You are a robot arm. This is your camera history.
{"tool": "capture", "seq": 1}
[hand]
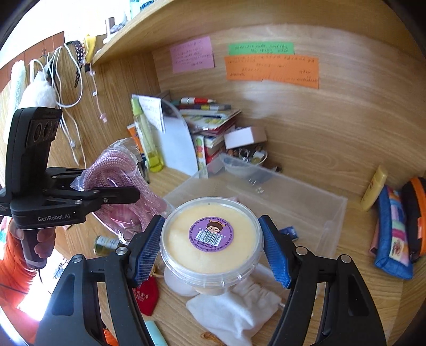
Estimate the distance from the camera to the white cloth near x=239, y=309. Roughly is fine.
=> ~13 centimetres
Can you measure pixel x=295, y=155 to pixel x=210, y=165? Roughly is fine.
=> ~20 centimetres
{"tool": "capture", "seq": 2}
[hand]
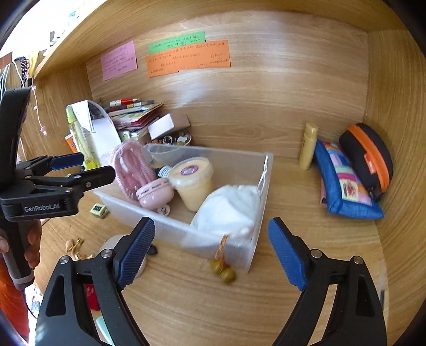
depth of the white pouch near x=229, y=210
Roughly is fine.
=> ~17 centimetres
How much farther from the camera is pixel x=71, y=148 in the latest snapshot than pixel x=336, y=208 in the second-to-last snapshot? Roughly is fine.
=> 16 centimetres
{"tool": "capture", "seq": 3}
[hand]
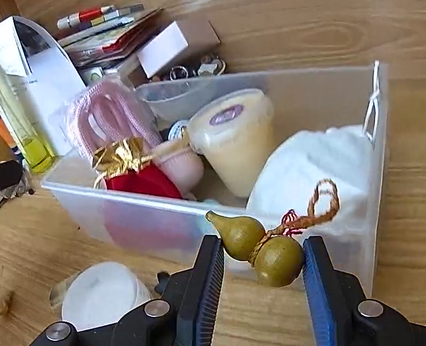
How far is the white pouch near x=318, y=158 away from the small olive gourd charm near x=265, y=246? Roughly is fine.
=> ~7 centimetres
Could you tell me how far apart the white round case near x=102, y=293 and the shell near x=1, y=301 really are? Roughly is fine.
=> ~15 centimetres
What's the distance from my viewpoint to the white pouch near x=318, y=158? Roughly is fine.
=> ~17 centimetres
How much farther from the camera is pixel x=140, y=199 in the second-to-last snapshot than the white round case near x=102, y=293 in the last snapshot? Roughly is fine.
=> 4 centimetres
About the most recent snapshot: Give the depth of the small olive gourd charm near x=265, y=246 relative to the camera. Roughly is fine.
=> ~11 centimetres
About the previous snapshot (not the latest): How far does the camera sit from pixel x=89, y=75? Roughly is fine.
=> ~36 centimetres
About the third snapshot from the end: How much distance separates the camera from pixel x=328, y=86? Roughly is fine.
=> ~21 centimetres
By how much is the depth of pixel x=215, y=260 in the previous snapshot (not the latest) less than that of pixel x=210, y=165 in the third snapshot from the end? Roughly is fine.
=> 13 centimetres
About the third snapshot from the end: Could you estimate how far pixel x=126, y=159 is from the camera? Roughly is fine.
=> ~15 centimetres
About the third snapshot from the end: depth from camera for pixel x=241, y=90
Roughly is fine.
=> ~34 centimetres
